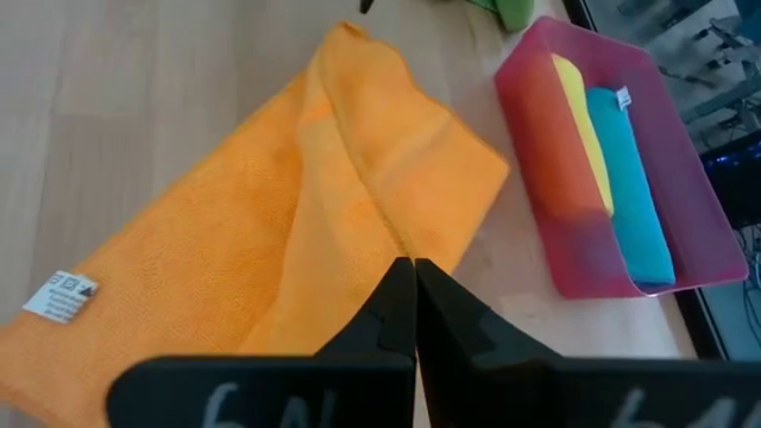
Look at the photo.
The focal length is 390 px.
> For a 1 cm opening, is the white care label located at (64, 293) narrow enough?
No.
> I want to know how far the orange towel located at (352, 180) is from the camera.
21.9 cm.
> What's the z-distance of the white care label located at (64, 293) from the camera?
18.2 cm.
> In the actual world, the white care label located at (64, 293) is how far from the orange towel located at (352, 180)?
15.2 cm.
